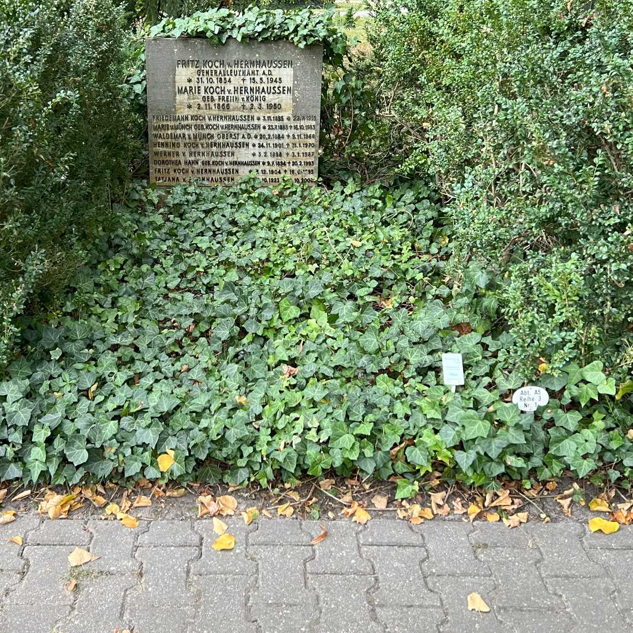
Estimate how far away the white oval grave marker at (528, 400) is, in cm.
315.8
